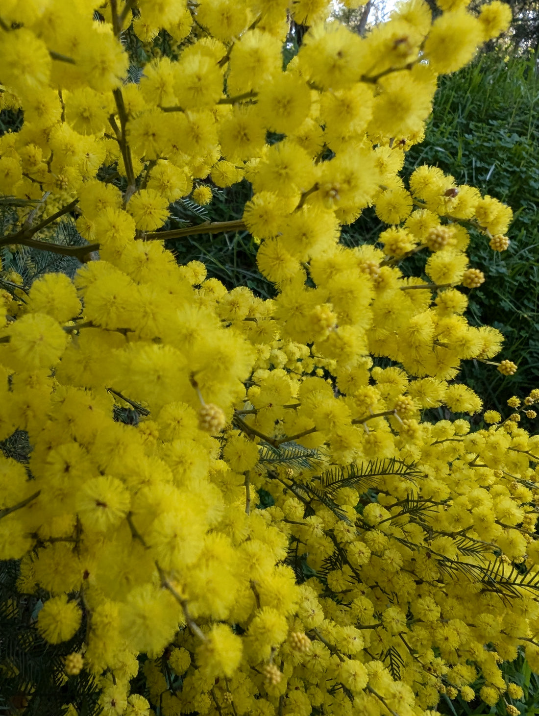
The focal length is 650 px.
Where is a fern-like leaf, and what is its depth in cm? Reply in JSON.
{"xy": [368, 473], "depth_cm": 19.8}
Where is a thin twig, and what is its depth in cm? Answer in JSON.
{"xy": [124, 143], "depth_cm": 14.0}
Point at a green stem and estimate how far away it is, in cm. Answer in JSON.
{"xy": [196, 230], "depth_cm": 14.3}
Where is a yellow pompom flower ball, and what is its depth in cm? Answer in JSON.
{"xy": [36, 341], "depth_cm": 11.1}
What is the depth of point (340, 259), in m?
0.128
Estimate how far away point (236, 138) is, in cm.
12.7
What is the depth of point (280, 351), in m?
0.252
